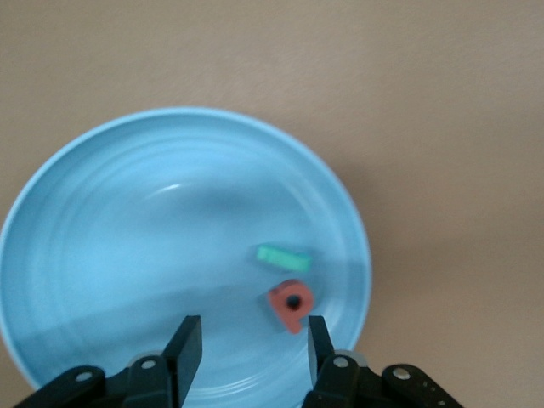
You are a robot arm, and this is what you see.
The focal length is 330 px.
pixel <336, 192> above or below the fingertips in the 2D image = above
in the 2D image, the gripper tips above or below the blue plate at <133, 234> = below
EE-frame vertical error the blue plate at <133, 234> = 4.5 cm up
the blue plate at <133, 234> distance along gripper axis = 2.8 cm
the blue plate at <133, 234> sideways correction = 7.1 cm left
